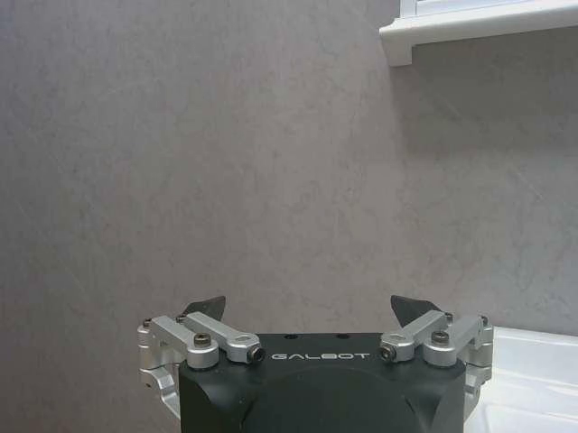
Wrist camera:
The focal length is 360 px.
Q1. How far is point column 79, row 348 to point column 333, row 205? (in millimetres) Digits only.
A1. 770

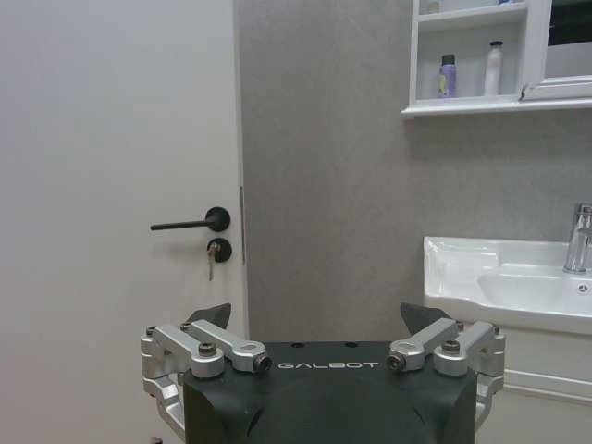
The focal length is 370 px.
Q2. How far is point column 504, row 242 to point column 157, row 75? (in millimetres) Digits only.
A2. 993

